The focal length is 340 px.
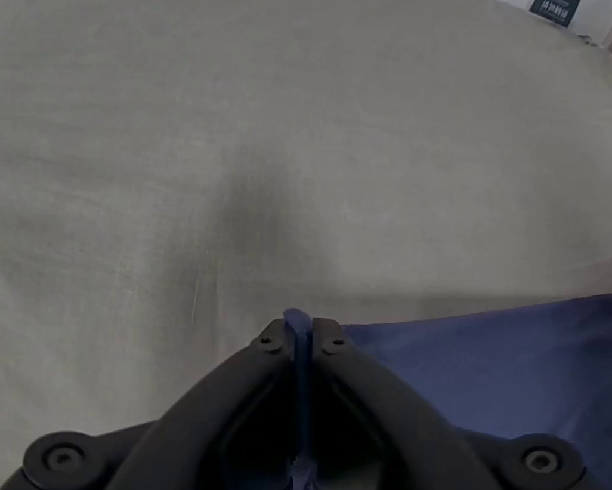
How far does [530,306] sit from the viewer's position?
22.4cm

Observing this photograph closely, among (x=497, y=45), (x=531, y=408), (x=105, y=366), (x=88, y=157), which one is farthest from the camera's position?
(x=497, y=45)

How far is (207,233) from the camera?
0.707ft

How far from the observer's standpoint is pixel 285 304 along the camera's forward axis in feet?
0.68

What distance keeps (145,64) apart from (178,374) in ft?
0.93

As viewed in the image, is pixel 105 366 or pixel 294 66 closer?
pixel 105 366

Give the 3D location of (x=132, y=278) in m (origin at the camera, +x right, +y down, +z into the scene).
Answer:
(-0.107, 0.024, 0.194)

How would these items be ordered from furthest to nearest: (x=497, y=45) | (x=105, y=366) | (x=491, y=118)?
1. (x=497, y=45)
2. (x=491, y=118)
3. (x=105, y=366)

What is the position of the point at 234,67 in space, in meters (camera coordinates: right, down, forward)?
(-0.072, -0.172, 0.295)

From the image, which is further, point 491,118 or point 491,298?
point 491,118

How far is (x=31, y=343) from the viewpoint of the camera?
6.36 inches

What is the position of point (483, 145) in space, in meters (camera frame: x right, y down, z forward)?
(0.182, -0.095, 0.303)

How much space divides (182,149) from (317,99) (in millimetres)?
132

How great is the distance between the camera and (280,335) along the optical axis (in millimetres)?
105

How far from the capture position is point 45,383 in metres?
0.15

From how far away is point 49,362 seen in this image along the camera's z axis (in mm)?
161

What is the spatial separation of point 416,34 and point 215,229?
398 millimetres

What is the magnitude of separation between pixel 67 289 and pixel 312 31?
37.2 centimetres

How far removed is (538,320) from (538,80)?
1.366 ft

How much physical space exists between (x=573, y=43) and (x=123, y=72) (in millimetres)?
1011

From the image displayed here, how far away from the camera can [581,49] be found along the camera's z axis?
0.58 metres

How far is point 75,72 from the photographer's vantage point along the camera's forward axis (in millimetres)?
259

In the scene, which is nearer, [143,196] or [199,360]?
[199,360]
